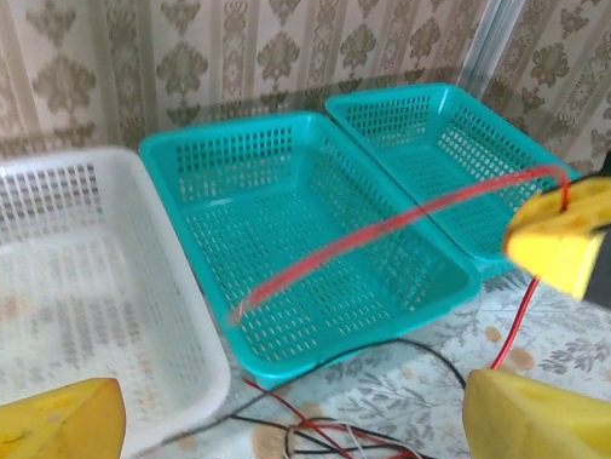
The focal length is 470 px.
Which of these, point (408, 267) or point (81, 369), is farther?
point (408, 267)

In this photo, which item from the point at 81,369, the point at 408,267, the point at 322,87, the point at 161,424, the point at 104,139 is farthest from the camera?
the point at 322,87

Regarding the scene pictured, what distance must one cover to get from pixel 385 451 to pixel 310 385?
0.302ft

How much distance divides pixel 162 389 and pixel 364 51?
1.864 feet

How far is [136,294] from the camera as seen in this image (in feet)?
1.686

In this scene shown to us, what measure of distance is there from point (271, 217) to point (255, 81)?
0.195m

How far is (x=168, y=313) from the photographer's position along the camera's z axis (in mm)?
445

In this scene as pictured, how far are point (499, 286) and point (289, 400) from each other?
1.067 feet

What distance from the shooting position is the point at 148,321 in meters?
0.488

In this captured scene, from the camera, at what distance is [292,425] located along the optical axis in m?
0.446

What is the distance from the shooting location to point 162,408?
1.422 ft

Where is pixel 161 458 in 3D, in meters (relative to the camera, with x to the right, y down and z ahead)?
(-0.126, 0.200, 0.406)

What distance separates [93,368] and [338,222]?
1.141ft

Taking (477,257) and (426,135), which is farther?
(426,135)

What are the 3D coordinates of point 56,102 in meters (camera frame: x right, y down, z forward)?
(-0.290, -0.148, 0.531)

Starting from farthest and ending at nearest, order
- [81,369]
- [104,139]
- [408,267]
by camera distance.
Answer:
[104,139] → [408,267] → [81,369]

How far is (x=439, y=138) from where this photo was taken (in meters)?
0.824

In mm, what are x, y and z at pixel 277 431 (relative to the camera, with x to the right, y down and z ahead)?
(-26, 189, 441)

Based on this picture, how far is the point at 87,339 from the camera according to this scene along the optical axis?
47.1 centimetres

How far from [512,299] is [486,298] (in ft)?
0.114

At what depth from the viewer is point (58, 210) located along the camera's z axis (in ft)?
1.767

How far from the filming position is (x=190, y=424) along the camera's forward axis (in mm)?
331
